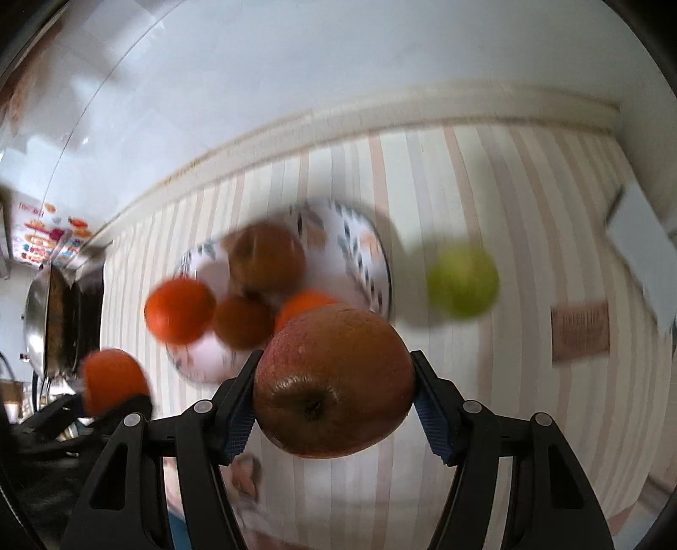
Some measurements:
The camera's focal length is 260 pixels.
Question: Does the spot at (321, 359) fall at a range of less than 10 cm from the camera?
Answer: yes

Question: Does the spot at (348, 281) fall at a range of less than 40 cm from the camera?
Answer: yes

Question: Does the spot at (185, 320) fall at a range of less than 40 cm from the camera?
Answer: yes

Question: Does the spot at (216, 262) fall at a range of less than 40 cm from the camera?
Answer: yes

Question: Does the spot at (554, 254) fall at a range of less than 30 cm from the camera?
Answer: yes

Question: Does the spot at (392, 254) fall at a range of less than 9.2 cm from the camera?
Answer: no

